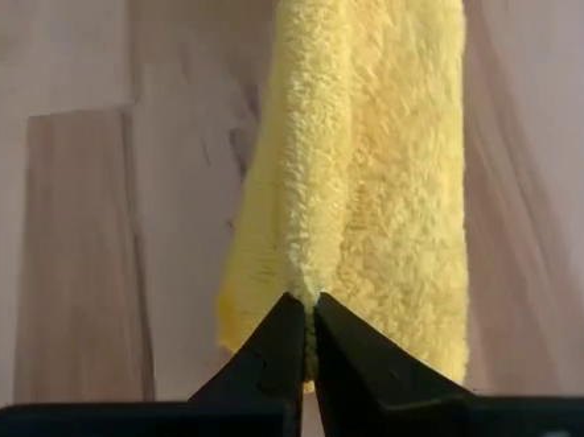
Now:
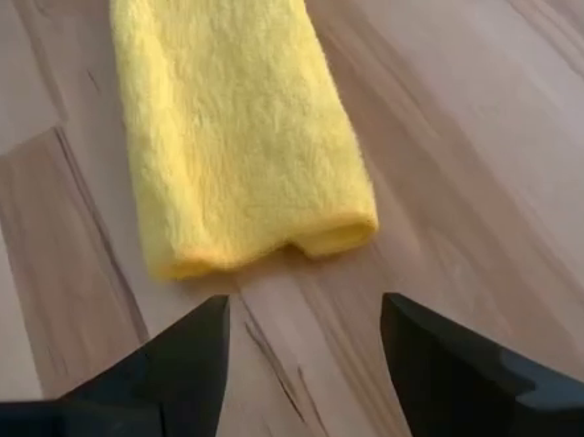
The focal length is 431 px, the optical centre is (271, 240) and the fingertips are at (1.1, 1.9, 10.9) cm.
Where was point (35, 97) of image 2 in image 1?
[110, 61]
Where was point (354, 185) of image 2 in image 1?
[452, 348]
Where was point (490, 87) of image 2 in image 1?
out of view
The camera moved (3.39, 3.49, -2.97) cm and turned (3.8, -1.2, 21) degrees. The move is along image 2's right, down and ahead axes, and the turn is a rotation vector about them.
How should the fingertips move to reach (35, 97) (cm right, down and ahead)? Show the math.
Match in image 1: (110, 61)
Lens distortion: small
Without the rotation = (110, 61) rotated by (-3.8, 1.2, -21) degrees = (76, 160)
Shift in y = 160 − 97 = 63 px
Pixels from centre = 160 − 240 = -80 px
Depth = (focal length × move down − pixels from centre × move ahead) / shift = (431 × 3.49 − (-80) × (-2.97)) / 63 = (1504.19 − 237.6) / 63 = 1266.59 / 63 = 20.1 cm
Right of the camera ≈ -11.2 cm
Down from the camera ≈ -6.8 cm
From the fingertips = (right, down, depth) − fingertips = (-11.2, -6.8, 20.1) − (1.1, 1.9, 10.9) = (-12.3, -8.7, 9.2) cm
Would the fingertips close on that exact spot? no
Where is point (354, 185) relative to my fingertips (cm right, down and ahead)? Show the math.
Match in image 1: (452, 348)
Lens distortion: small
Without the rotation = (452, 348) rotated by (-3.8, 1.2, -21) degrees = (498, 303)
Shift in x = 498 − 354 = 144 px
Pixels from centre = 498 − 271 = 227 px
Depth = (focal length × move right − pixels from centre × move ahead) / shift = (431 × 3.39 − 227 × (-2.97)) / 144 = (1461.09 − (-674.19)) / 144 = 2135.28 / 144 = 14.8 cm
Right of the camera = (x − centre x) × depth / focal length = (354 − 271) × 14.8 / 431 = 2.9 cm
Down from the camera = (y − centre y) × depth / focal length = (185 − 240) × 14.8 / 431 = -1.9 cm
From the fingertips = (right, down, depth) − fingertips = (2.9, -1.9, 14.8) − (1.1, 1.9, 10.9) = (1.8, -3.8, 3.9) cm
Would the fingertips close on that exact spot? no
